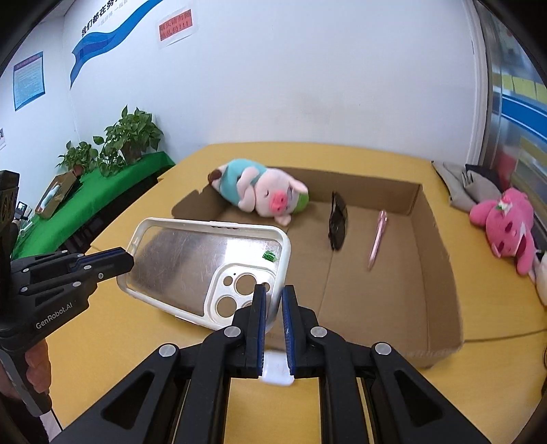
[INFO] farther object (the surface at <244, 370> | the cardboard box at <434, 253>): the cardboard box at <434, 253>
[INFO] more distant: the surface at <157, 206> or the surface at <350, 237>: the surface at <157, 206>
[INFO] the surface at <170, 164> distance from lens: 116.2 centimeters
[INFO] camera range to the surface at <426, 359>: 16.5 centimeters
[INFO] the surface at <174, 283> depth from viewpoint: 14.5 centimeters
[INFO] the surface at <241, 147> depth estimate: 89.2 centimeters
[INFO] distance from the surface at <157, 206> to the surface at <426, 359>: 69.2 centimeters
